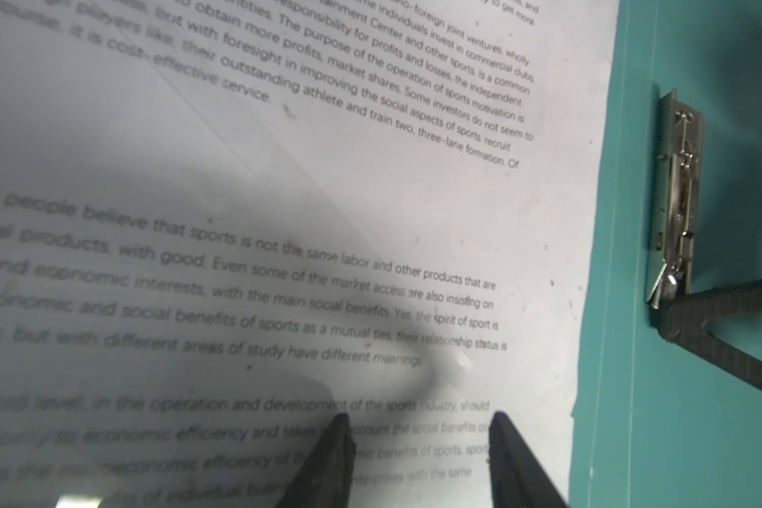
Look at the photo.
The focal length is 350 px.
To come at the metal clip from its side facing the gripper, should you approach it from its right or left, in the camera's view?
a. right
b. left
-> b
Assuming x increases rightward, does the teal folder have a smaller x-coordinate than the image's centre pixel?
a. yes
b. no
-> b
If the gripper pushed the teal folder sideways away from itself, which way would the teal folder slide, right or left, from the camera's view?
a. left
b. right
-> b
